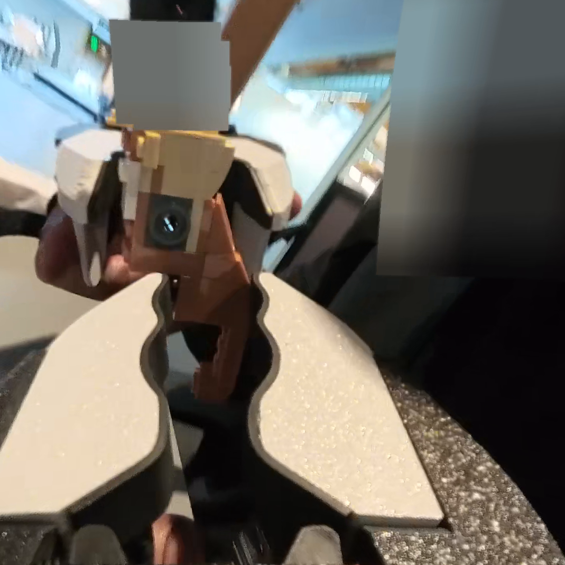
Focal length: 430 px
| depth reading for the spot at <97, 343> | 88 millimeters |
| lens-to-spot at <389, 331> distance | 308 millimeters |
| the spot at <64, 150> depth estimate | 148 millimeters |
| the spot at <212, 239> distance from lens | 130 millimeters |
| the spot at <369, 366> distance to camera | 93 millimeters |
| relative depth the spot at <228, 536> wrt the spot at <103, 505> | 174 millimeters |
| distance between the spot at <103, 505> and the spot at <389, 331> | 268 millimeters |
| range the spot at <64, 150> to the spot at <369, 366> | 129 millimeters |
